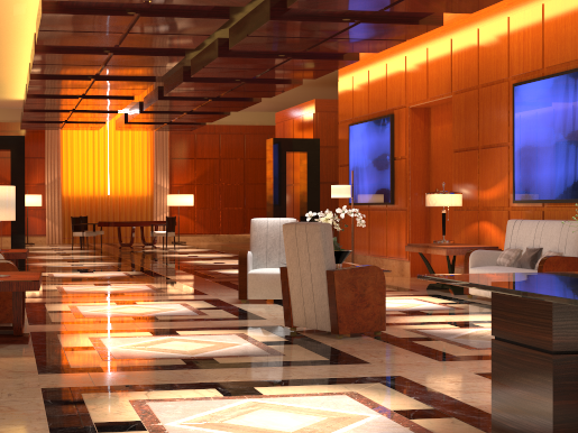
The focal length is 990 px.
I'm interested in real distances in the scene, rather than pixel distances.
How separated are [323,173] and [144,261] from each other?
4.80 m

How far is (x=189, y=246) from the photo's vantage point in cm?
2839

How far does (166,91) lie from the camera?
18.9 m

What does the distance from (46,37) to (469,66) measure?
5.62m

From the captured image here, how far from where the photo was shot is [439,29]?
1460cm

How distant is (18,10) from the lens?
15119 mm

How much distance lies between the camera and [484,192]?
43.5 ft

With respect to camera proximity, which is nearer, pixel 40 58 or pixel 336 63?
pixel 40 58

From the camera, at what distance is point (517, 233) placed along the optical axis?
11.9 m

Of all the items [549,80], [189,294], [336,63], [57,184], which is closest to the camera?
[549,80]

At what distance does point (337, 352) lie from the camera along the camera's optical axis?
7.52 metres

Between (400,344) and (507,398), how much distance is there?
3.47 meters

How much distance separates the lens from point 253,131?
31.9 meters

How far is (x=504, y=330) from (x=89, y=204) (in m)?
26.8

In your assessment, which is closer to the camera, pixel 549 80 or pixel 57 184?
pixel 549 80

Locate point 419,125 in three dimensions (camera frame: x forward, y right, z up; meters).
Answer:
(15.72, 2.00, 1.42)

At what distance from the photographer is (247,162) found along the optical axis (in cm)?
3185

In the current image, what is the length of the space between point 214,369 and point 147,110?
52.4ft

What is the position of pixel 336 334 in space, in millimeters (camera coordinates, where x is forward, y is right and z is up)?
(8293, 381, -976)

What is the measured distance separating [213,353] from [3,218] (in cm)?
200

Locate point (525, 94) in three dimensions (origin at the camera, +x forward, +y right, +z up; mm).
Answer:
(12150, 2779, 1442)

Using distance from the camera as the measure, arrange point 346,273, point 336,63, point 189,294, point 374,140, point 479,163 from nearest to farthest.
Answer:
point 346,273 → point 189,294 → point 479,163 → point 336,63 → point 374,140
